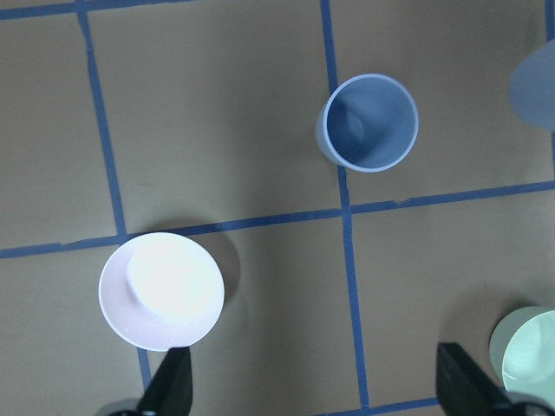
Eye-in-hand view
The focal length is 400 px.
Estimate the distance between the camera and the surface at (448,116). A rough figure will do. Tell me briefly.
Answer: Roughly 43cm.
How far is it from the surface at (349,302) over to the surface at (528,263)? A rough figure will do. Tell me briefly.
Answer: About 21cm apart.
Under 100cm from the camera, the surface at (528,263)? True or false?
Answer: True
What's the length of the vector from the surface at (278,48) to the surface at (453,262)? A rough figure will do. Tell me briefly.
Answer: Looks like 30cm.
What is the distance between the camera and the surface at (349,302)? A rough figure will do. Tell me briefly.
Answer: Maybe 45cm.
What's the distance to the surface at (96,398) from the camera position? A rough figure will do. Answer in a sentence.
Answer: The depth is 44cm.
